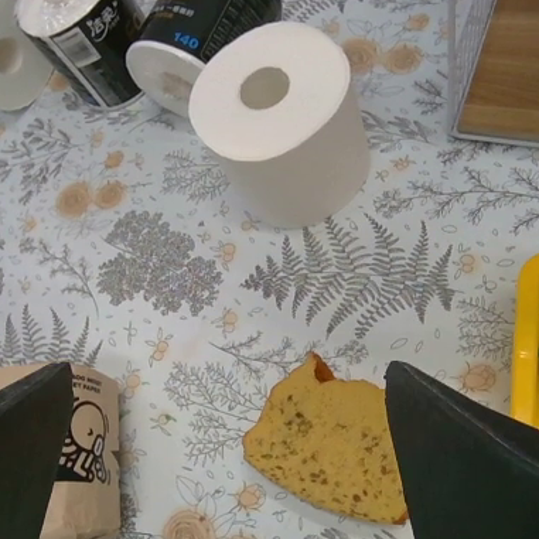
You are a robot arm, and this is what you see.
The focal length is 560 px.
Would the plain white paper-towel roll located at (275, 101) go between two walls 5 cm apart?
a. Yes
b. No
b. No

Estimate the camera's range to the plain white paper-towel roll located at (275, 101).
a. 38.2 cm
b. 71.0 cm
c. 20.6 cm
a. 38.2 cm

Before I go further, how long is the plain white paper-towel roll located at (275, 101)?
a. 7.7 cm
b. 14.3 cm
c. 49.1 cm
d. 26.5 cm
b. 14.3 cm

